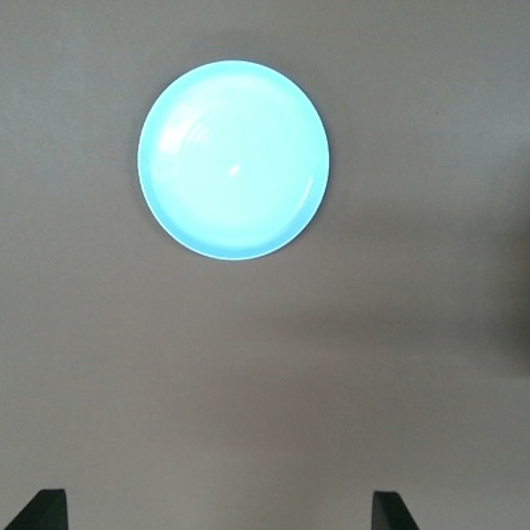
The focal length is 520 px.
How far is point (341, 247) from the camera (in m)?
0.541
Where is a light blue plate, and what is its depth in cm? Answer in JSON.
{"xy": [235, 159], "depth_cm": 50.9}
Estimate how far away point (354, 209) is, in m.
0.530
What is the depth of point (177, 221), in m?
0.524
